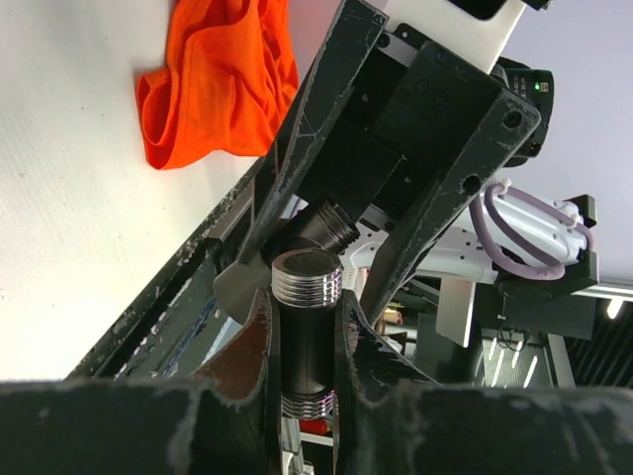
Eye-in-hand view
Pick the nearer of the point at [1, 244] and the point at [110, 327].
the point at [1, 244]

Which is farther from the spot the photo was taken from, the point at [286, 285] or the point at [557, 281]?
the point at [557, 281]

Find the depth of the point at [586, 186].
764 mm

How far is the point at [614, 264] from where the picture was taken?
841 mm

How much distance separates the camera from the point at [609, 345]?
3680 mm

